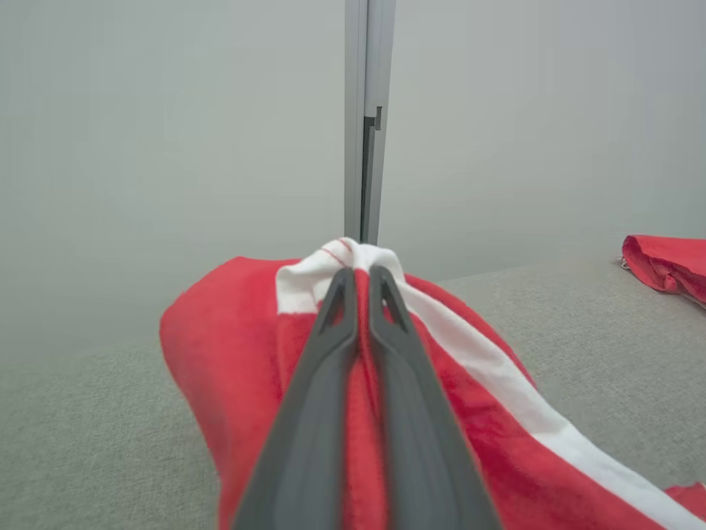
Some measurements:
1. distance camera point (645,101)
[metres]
0.639m
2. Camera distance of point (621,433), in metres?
0.219m
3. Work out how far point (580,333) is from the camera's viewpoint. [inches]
12.0in
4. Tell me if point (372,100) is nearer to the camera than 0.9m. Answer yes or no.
Yes
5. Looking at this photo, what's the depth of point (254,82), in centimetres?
47.0cm
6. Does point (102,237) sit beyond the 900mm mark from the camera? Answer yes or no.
No
